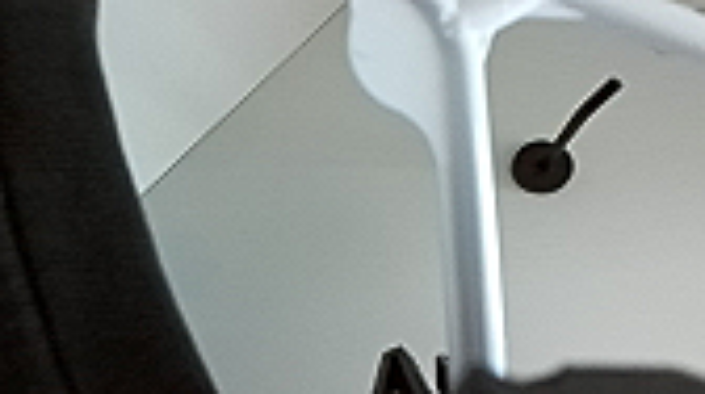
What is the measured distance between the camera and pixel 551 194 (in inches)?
10.86

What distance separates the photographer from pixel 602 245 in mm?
266

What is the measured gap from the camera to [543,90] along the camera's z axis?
0.964 feet

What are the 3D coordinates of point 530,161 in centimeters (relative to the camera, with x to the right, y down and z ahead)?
(13.6, -3.5, 28.0)

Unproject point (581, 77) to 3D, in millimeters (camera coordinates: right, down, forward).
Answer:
(184, -103, 295)

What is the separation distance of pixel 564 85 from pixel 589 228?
0.113 m

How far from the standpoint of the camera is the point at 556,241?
0.881ft

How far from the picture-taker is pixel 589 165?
0.277 m

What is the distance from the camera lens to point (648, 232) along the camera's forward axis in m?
0.267

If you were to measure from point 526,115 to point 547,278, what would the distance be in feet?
0.407

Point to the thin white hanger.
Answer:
(472, 211)

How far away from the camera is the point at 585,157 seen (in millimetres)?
279

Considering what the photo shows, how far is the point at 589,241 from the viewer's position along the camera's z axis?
267 millimetres
